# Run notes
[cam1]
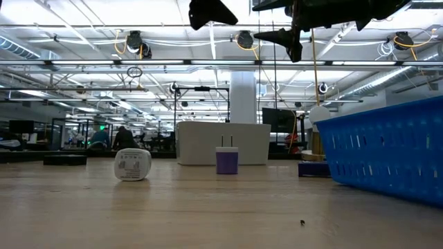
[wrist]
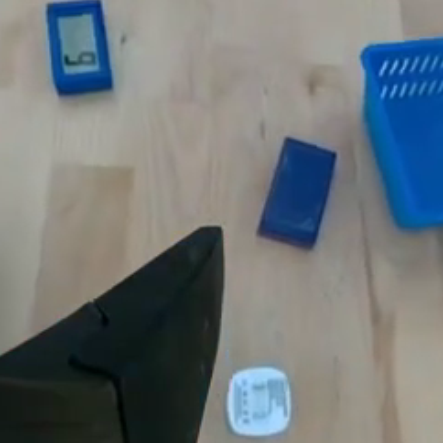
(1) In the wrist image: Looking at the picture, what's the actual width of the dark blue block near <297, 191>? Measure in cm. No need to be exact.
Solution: 3
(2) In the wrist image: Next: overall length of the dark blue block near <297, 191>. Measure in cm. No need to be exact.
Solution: 6
